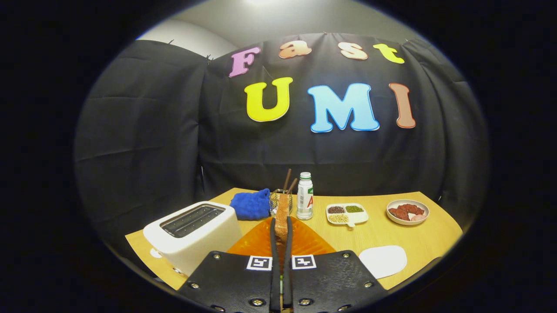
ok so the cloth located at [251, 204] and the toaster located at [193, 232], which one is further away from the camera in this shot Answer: The cloth.
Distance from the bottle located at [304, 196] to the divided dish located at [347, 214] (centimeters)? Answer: 20 cm.
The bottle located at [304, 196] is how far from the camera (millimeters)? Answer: 471 mm.
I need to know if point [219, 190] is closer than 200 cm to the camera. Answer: Yes.
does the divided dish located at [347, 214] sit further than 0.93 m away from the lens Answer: No.
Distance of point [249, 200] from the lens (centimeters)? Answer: 55 cm.
